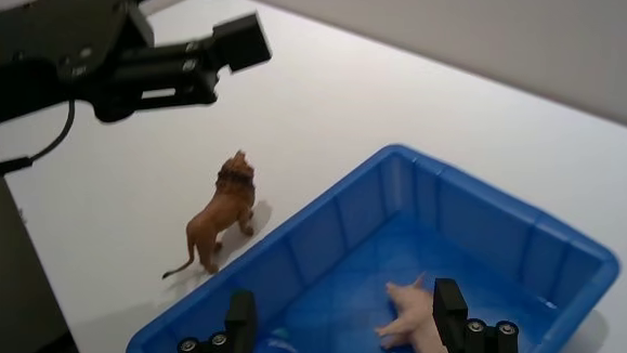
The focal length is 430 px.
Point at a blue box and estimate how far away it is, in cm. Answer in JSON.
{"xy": [406, 214], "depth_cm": 37.1}
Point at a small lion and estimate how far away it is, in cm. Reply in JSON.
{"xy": [231, 205], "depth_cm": 36.0}
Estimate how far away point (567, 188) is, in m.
0.371
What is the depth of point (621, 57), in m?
0.393
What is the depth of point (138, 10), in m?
0.191
